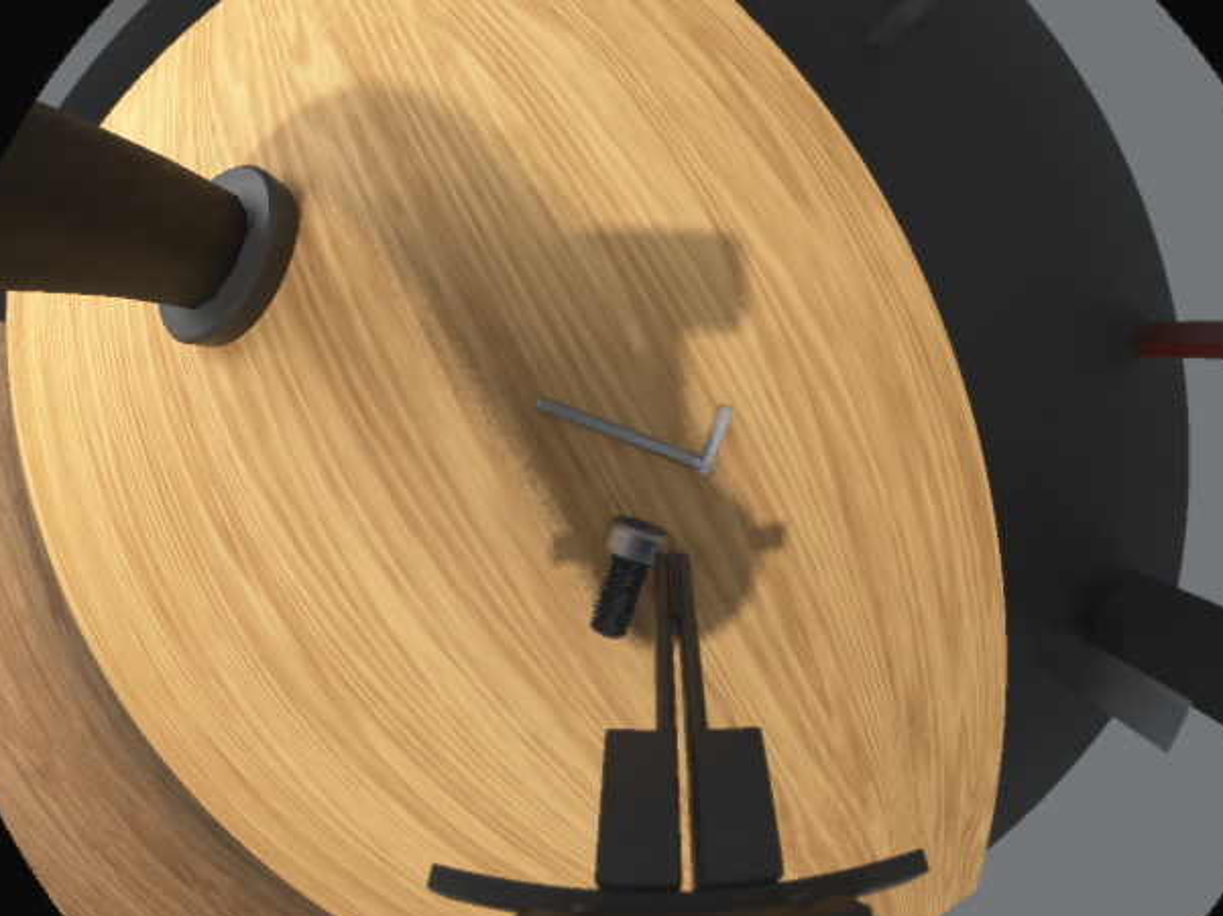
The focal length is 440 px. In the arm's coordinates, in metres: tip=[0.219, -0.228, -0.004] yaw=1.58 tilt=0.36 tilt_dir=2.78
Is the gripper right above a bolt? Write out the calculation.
Bolt: pixel (625, 573)
Going straight down, the gripper lands at: (663, 551)
Error right in the image: about -0.013 m
Error up in the image: about -0.010 m
Image right, in the arm's axes = (cos(yaw), sin(yaw)) = (cos(1.58), sin(1.58)) = (-0.009, 1.000)
Image up, in the arm's axes = (-sin(yaw), cos(yaw)) = (-1.000, -0.009)
Move = error right * image right + error up * image up = -0.013 * (-0.009, 1.000) + (-0.010) * (-1.000, -0.009) = (0.010, -0.013) m
Target = tip + move = (0.219, -0.228) + (0.010, -0.013) = (0.229, -0.241) m
Distance to move = sqrt(0.010^2 + (-0.013)^2) = 0.016 m
Lined up (within 0.02 m)? 0.016 < 0.02, so yes
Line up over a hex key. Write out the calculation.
Hex key: pixel (639, 438)
Going straight down, the gripper lands at: (663, 551)
Error right in the image: about -0.007 m
Error up in the image: about 0.039 m
Image right, in the arm's axes = (cos(yaw), sin(yaw)) = (cos(1.58), sin(1.58)) = (-0.009, 1.000)
Image up, in the arm's axes = (-sin(yaw), cos(yaw)) = (-1.000, -0.009)
Move = error right * image right + error up * image up = -0.007 * (-0.009, 1.000) + 0.039 * (-1.000, -0.009) = (-0.039, -0.007) m
Target = tip + move = (0.219, -0.228) + (-0.039, -0.007) = (0.180, -0.235) m
Distance to move = sqrt((-0.039)^2 + (-0.007)^2) = 0.040 m
Lined up before moving (within 0.02 m)? 0.040 >= 0.02, so no
